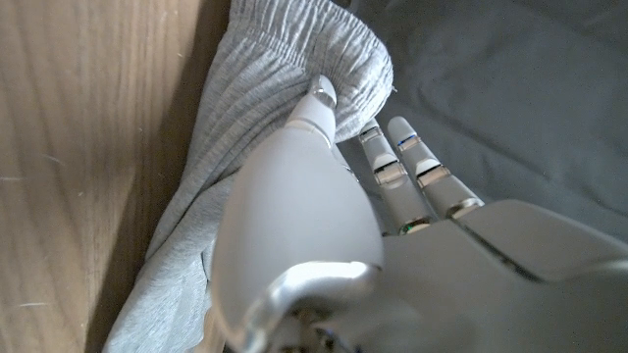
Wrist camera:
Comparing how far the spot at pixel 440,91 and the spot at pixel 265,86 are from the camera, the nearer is the spot at pixel 265,86.
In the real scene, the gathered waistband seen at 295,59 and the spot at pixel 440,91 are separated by 41.7 centimetres, point to point.
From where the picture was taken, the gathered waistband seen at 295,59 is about 13.3 centimetres away.
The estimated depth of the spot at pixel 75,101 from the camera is 9.8 centimetres.
